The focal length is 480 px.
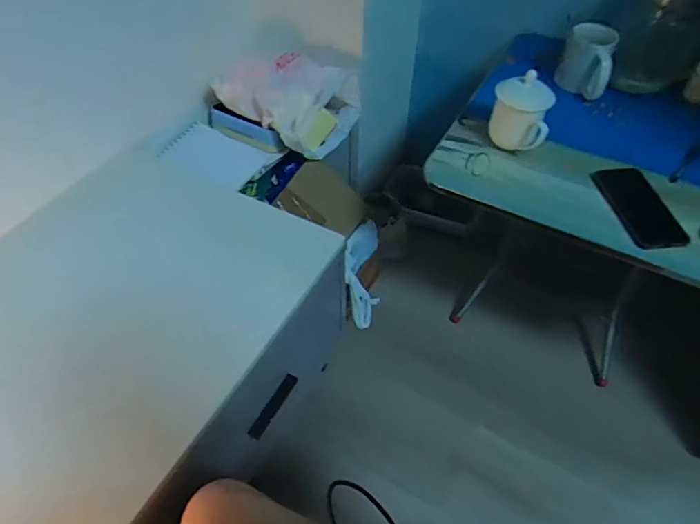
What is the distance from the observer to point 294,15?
3.055 ft

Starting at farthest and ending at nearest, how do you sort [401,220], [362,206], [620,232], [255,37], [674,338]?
[401,220] > [362,206] > [255,37] > [674,338] > [620,232]

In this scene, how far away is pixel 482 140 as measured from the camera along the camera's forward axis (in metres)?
0.826

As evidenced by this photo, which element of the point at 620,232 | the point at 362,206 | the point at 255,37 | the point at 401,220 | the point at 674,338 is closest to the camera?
the point at 620,232

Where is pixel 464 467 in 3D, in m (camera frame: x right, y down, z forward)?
(0.240, 0.433, 1.002)

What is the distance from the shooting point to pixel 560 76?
92.7 centimetres

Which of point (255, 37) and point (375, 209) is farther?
point (375, 209)

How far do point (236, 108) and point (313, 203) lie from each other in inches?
10.10

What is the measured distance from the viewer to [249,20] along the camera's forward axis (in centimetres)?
94.1

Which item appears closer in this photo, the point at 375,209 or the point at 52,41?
the point at 52,41

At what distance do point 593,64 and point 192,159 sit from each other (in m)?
0.809

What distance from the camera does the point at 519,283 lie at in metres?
1.189

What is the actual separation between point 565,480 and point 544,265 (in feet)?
1.510

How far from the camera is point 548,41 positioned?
36.64 inches

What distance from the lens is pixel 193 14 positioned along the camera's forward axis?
36.60 inches

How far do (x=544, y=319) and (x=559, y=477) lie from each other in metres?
0.382

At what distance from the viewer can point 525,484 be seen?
38.83 inches

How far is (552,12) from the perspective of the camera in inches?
38.55

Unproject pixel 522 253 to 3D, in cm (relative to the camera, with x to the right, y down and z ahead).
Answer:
(40.2, -2.0, 110.9)

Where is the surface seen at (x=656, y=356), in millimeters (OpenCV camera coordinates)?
(611, 188, 951)

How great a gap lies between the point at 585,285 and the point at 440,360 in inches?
16.08

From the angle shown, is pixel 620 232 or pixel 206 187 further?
pixel 206 187

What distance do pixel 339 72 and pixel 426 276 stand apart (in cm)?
59.7
